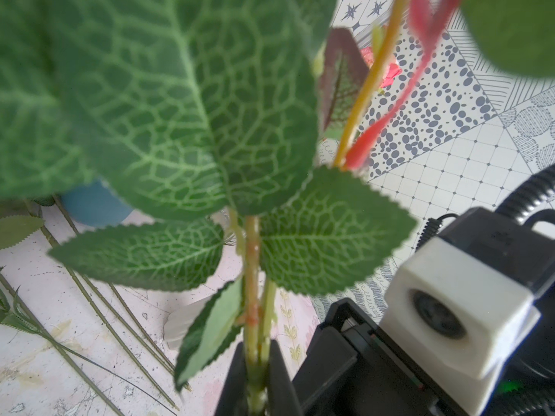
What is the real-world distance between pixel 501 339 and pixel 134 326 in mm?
403

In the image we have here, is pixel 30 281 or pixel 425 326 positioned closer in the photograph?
pixel 425 326

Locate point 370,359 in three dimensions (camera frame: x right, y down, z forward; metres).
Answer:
(0.047, 0.073, 0.136)

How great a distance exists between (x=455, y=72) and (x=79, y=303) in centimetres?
88.1

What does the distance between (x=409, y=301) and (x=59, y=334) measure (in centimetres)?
36.8

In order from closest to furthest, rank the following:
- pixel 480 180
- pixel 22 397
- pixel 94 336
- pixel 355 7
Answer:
pixel 22 397
pixel 94 336
pixel 355 7
pixel 480 180

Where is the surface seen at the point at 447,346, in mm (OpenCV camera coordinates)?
(59, 45, 95)

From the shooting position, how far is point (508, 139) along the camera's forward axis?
633 millimetres

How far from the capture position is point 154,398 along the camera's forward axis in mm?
337

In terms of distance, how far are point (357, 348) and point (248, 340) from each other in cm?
8.5

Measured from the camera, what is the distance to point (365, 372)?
0.451ft

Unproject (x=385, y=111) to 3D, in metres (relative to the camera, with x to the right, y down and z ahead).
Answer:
(0.294, -0.251, 0.743)

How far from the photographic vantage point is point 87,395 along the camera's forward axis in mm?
280

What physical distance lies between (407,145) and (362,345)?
2.271 ft

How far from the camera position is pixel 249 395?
7.1 cm

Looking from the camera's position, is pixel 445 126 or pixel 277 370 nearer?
pixel 277 370

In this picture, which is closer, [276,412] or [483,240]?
[276,412]

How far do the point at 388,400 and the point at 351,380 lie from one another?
0.064ft

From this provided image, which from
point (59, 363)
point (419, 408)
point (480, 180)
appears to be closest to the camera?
point (419, 408)

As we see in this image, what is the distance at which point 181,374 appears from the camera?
0.231 ft

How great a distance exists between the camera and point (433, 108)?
27.27 inches

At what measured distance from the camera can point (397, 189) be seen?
0.741 meters

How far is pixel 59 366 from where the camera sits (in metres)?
0.270
